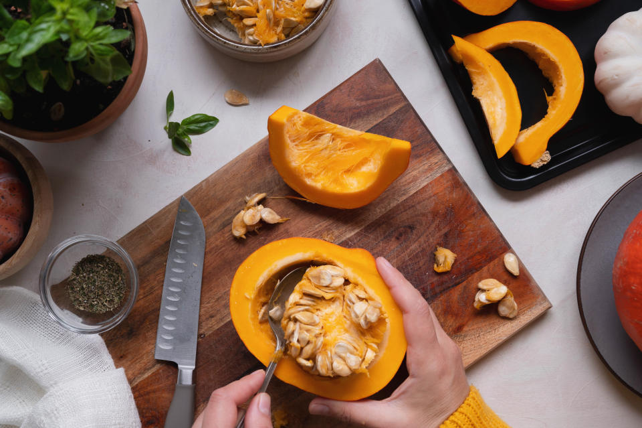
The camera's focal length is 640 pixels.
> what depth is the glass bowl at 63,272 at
59.7 centimetres
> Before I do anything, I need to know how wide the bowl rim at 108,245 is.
9.1 centimetres
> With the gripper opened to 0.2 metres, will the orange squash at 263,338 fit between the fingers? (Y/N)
Y
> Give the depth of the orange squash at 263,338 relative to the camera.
55.0 centimetres
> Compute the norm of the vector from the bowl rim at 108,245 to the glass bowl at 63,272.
5.3 centimetres
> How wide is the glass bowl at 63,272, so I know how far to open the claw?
9.1 centimetres
